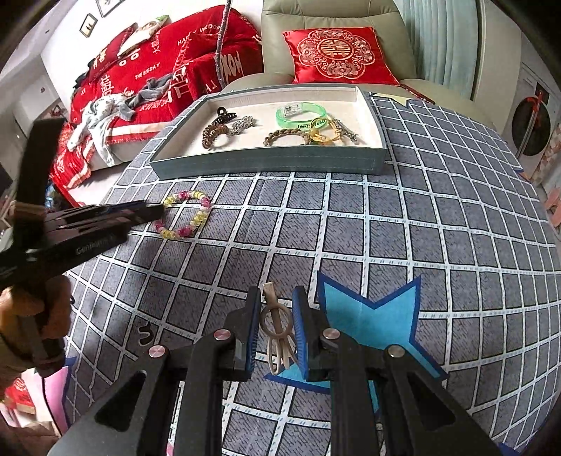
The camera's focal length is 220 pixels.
(1) What distance is the checked tablecloth near <438, 218> from the camera at, in cm?
Solution: around 16.8 cm
(2) What distance is the blue star near <368, 316> from the camera at, in cm?
Solution: around 13.9 cm
(3) What distance is the beige hair clip near <277, 326> from the camera at, in cm?
Solution: around 11.8 cm
(4) What distance is the spot at pixel <310, 180> from the camera at, in cm?
Solution: around 21.8 cm
(5) What distance is the spot at pixel <316, 325> from the camera at, in cm?
Solution: around 8.4 cm
